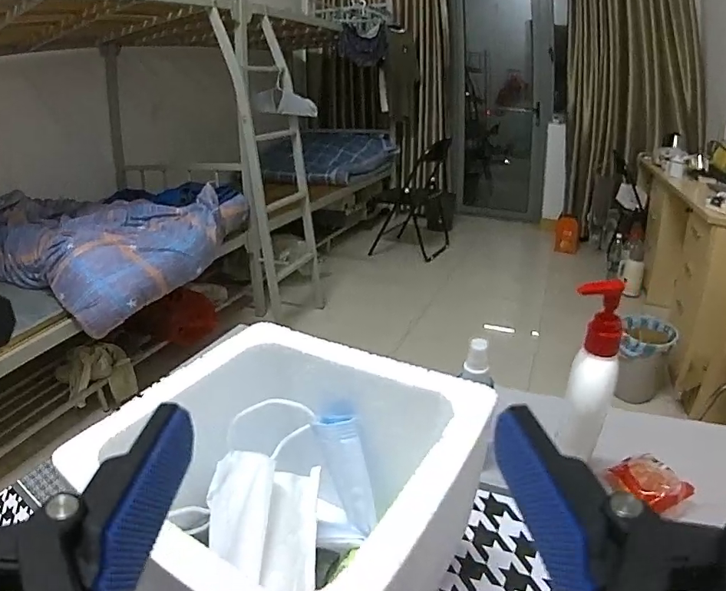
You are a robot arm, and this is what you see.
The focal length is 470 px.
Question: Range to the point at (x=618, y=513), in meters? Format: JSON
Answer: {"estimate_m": 0.08}

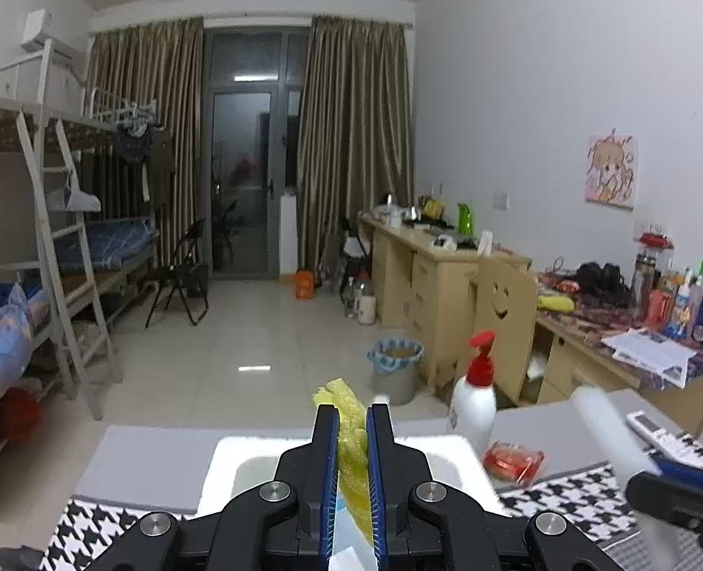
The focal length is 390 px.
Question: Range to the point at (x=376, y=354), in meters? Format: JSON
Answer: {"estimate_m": 1.81}

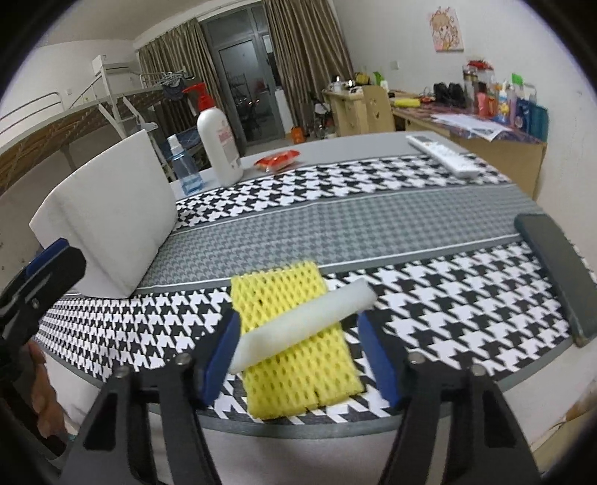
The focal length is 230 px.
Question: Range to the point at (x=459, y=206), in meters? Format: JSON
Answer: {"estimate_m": 0.21}

